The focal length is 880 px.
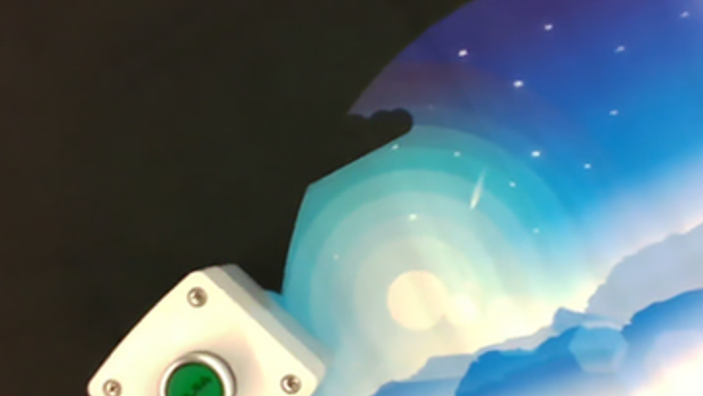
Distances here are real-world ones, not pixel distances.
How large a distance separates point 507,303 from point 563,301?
2.7 centimetres

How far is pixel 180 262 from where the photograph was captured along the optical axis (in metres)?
0.435

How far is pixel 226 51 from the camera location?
1.434ft

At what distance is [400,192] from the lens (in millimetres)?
429

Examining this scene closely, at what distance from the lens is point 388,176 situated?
430 mm

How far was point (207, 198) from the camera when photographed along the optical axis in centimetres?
43.5

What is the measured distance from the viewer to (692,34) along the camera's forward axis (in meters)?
0.422

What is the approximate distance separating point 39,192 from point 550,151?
0.252m

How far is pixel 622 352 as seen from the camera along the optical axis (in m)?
0.420

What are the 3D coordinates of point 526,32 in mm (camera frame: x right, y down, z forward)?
(84, -80, 428)

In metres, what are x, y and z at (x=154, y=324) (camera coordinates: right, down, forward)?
(-0.081, 0.052, 0.362)

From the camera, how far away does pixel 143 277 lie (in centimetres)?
43.6

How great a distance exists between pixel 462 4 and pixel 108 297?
22.5 cm

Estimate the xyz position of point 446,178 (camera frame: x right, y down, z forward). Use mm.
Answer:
(47, -9, 428)

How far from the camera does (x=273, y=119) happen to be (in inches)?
17.10

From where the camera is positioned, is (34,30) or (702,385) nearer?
(702,385)

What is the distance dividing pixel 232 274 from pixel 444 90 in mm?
135

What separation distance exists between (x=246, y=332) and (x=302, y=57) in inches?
5.74

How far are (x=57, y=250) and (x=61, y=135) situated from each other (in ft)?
0.187
